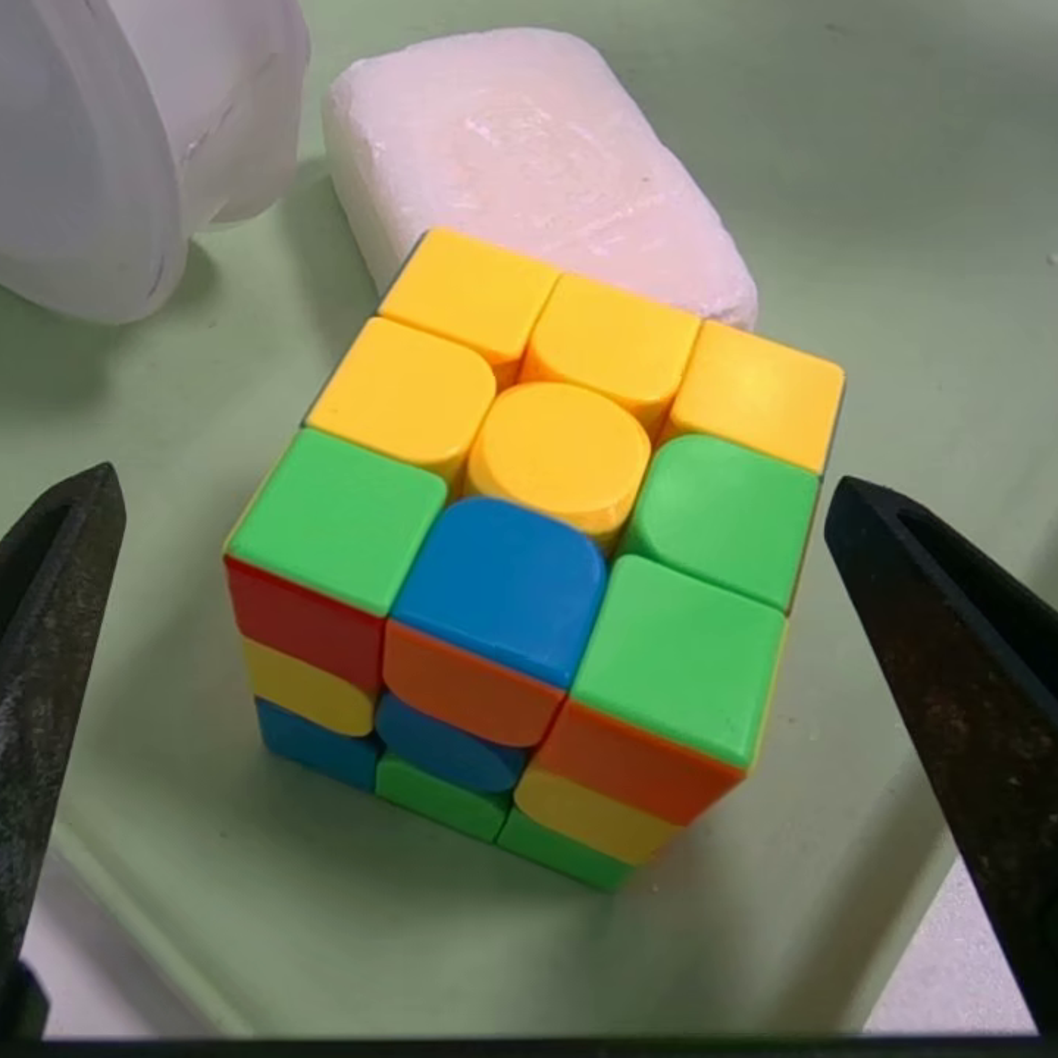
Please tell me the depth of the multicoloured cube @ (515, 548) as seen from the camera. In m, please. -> Around 0.096 m.
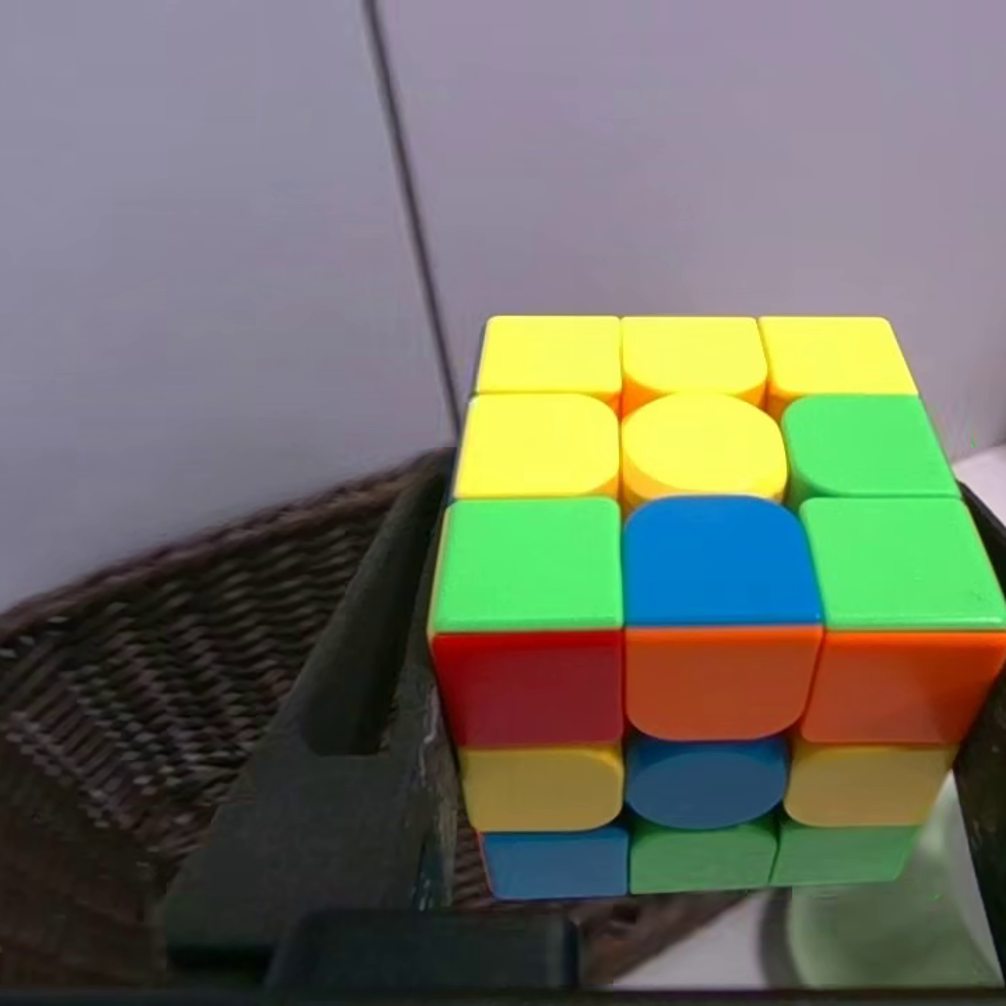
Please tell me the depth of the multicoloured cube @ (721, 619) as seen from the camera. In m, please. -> Around 0.090 m.
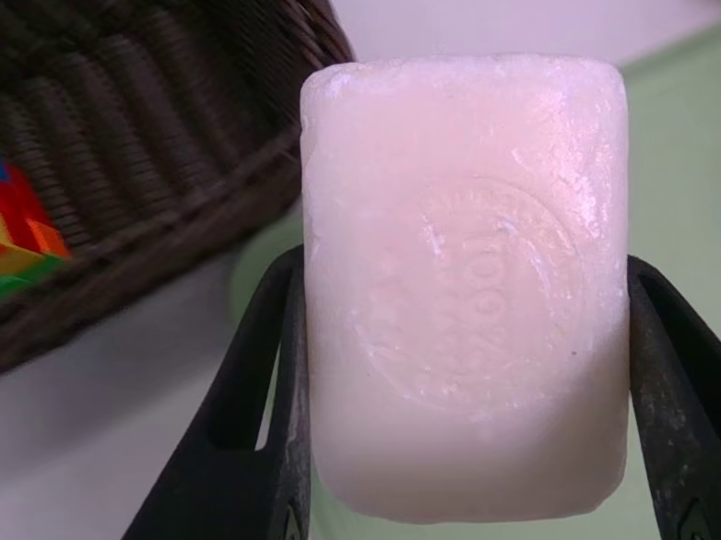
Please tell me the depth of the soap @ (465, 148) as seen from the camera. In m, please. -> Around 0.109 m.
